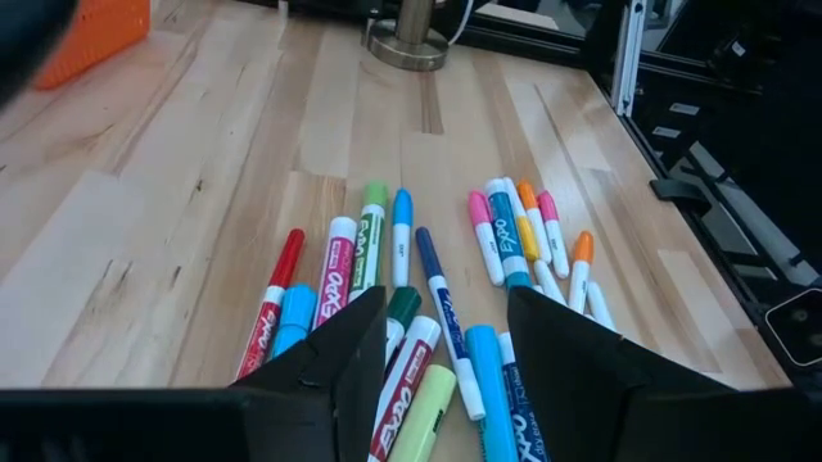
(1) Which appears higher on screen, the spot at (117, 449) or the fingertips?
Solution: In the picture, the fingertips appear higher than the spot at (117, 449).
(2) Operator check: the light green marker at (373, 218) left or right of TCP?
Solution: For the light green marker at (373, 218), it's left.
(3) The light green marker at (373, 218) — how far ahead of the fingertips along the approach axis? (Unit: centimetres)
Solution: 17.2 centimetres along the approach axis.
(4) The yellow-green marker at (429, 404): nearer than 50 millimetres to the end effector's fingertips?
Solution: No
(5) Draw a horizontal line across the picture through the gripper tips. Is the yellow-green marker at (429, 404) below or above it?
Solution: In the picture, the yellow-green marker at (429, 404) is below the gripper tips.
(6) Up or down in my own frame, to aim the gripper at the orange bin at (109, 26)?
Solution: In gripper coordinates, the vertical direction toward the orange bin at (109, 26) is up.
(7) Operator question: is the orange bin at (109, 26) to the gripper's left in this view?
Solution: Yes
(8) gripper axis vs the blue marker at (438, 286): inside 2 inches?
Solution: No
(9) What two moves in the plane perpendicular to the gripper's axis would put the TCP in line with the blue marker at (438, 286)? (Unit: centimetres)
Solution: Move the gripper 0.5 centimetres right and 6.5 centimetres down.
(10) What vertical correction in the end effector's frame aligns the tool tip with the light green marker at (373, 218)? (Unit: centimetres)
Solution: Move the gripper 3.1 centimetres down.
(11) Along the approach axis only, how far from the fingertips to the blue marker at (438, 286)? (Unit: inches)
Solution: Close to 5.5 inches.
